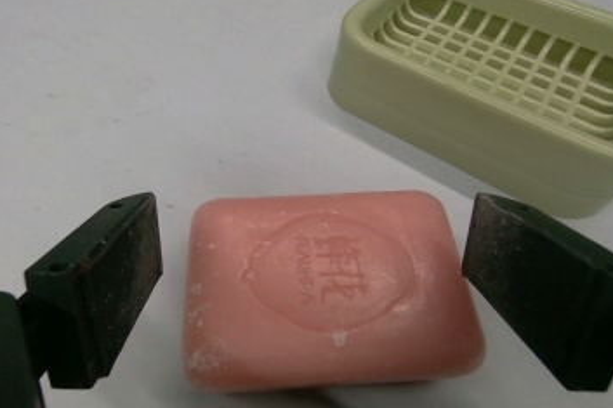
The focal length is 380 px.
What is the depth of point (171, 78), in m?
0.181
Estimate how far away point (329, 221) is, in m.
0.108
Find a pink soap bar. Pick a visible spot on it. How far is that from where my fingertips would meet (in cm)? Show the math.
Where the fingertips would meet: pixel (310, 221), depth ≈ 11.2 cm
Pink soap bar: pixel (329, 302), depth ≈ 9.5 cm
Ahead = object depth − fingertip depth = 9.5 − 11.2 = -1.7 cm
Right of the fingertips ≈ 0.3 cm
Down from the fingertips ≈ 2.0 cm
Distance = √(ahead² + right² + down²) = √((-1.7)² + 0.3² + 2.0²) = 2.6 cm
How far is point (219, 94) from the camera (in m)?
0.176
